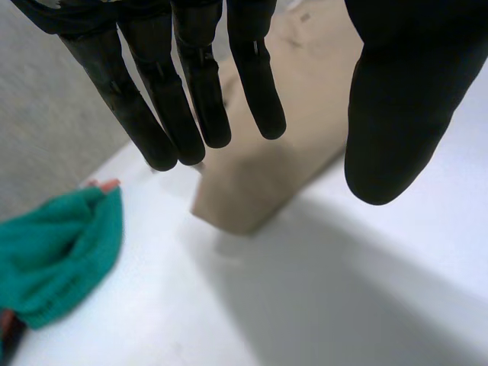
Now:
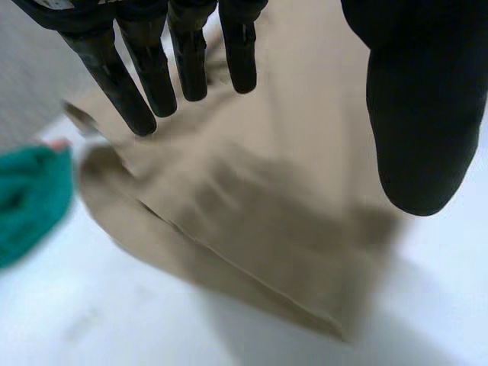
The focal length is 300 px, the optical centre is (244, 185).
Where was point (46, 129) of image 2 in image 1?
[99, 169]
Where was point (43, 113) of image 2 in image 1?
[97, 153]
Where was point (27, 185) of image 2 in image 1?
[78, 231]
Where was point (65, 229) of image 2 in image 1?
[111, 283]
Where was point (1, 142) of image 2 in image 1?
[61, 182]
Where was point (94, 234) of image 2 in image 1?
[139, 292]
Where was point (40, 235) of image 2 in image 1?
[87, 287]
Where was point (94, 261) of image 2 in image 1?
[138, 327]
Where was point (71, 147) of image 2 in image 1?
[120, 185]
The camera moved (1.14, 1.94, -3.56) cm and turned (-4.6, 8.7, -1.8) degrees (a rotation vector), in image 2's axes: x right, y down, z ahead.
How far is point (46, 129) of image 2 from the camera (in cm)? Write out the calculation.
Match in image 1: (99, 169)
Lens distortion: small
Without the rotation = (99, 169) rotated by (4.6, -8.7, 1.8) degrees = (37, 136)
Shift in x = 37 - 46 = -9 px, too small to triangulate
Depth by eye: about 63.3 cm
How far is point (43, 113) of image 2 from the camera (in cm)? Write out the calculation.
Match in image 1: (97, 153)
Lens distortion: small
Without the rotation = (97, 153) rotated by (4.6, -8.7, 1.8) degrees = (35, 118)
Shift in x = 35 - 43 = -8 px, too small to triangulate
Depth by eye: about 62.1 cm
